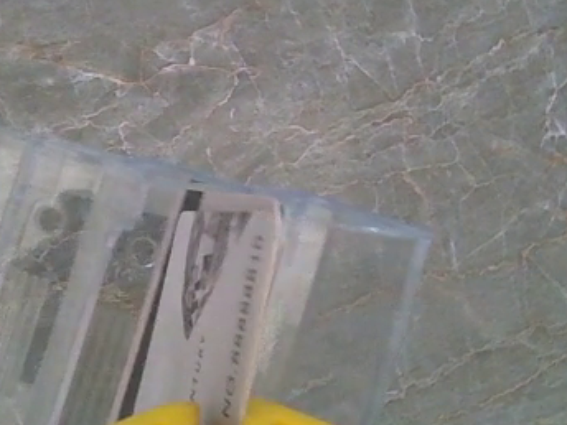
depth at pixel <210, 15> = 199 millimetres.
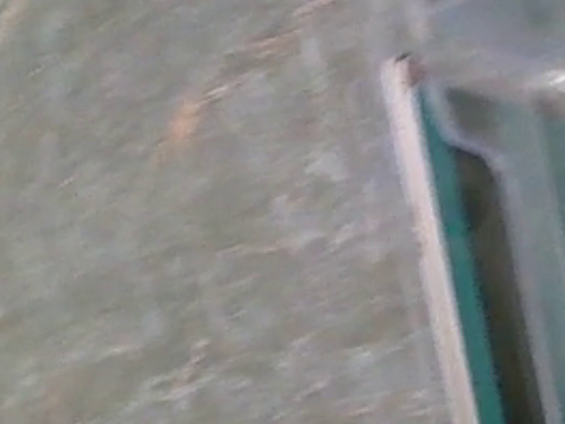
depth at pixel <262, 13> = 255 millimetres.
